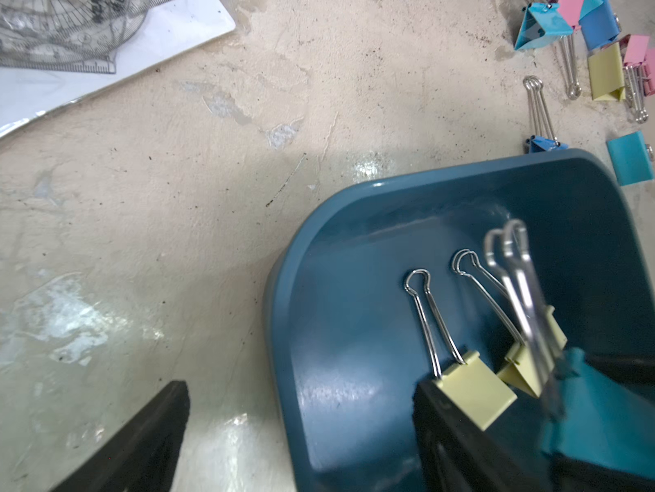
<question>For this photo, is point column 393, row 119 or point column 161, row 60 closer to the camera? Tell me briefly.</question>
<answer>Point column 161, row 60 is the nearer one.</answer>
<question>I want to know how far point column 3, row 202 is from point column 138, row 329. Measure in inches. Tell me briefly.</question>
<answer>Straight line: 2.8 in.</answer>
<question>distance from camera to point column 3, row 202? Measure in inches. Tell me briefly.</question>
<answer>It's roughly 4.0 in from the lens.</answer>
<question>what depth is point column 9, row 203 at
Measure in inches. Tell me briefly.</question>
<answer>I'd say 4.0 in.</answer>
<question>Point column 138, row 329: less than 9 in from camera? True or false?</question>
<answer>True</answer>
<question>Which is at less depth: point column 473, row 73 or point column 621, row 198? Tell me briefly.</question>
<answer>Point column 621, row 198 is nearer.</answer>
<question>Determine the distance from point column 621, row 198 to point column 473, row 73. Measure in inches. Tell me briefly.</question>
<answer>approx 5.2 in</answer>
